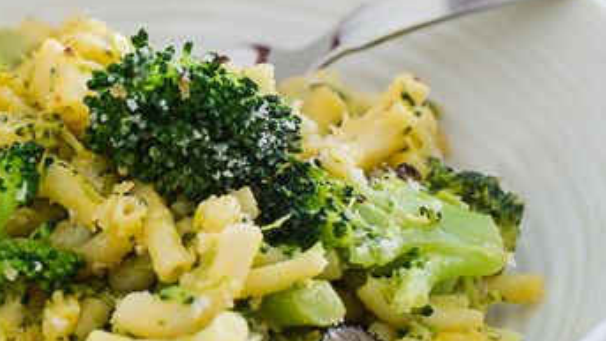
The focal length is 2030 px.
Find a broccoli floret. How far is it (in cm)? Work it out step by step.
Position in the image: (188, 122)
Edges: (87, 96), (295, 151)
Size in the image = sqrt((295 - 87)^2 + (151 - 96)^2) = 215 px
Physical size ≈ 4.6 cm
Depth = focal length * physical size / size in the image = 2030 * 4.6 / 215 = 43.4 cm
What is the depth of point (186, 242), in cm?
43.3
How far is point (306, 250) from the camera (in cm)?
42.9
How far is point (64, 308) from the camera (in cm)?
42.4
